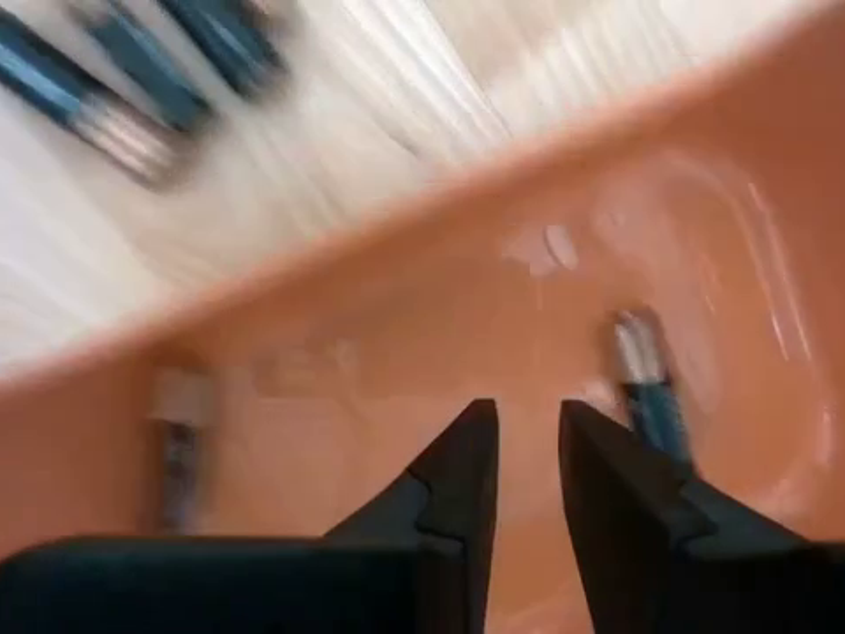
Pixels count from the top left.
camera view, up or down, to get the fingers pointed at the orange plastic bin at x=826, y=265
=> In the gripper's camera frame, the direction toward the orange plastic bin at x=826, y=265 is up.
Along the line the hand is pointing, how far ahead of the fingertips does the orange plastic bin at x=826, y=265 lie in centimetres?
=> The forward distance from the fingertips along the gripper's axis to the orange plastic bin at x=826, y=265 is 4.4 centimetres.
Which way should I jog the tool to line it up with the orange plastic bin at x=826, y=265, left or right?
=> Relative to my fingers, the orange plastic bin at x=826, y=265 is on my right.
